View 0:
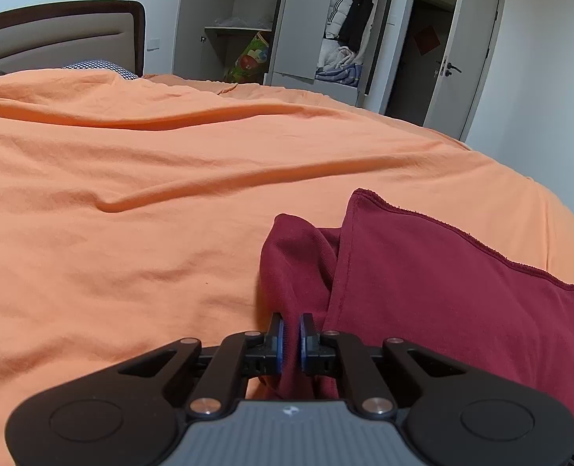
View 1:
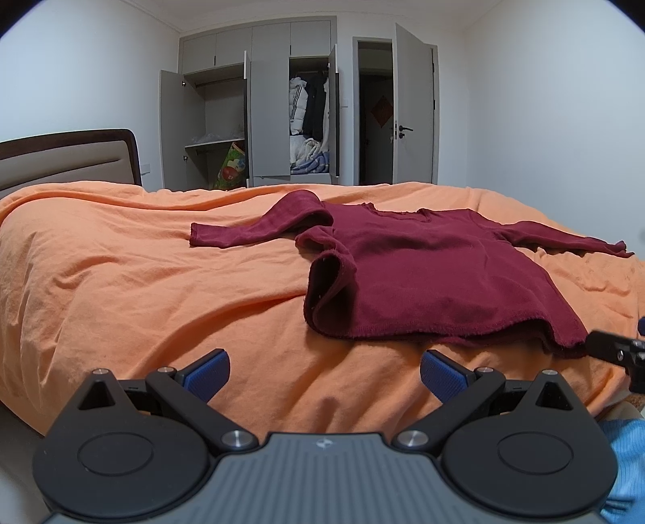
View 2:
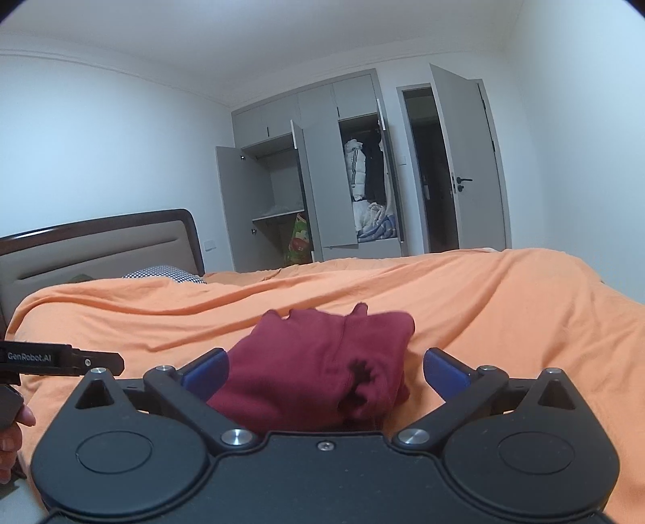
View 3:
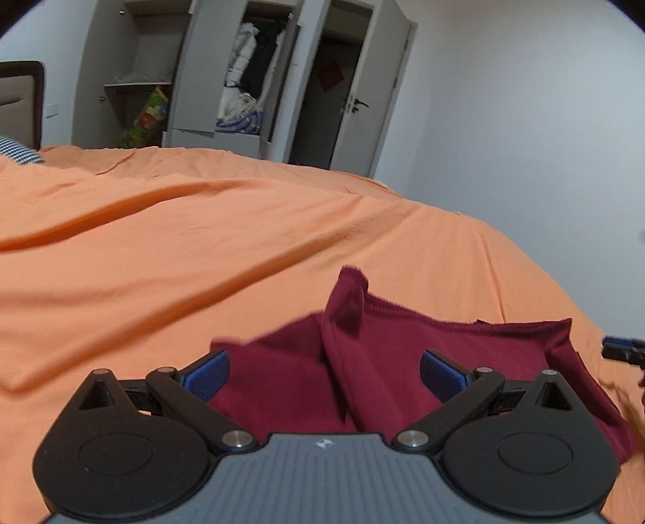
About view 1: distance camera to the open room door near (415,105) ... 2.38 meters
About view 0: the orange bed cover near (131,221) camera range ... 0.25 meters
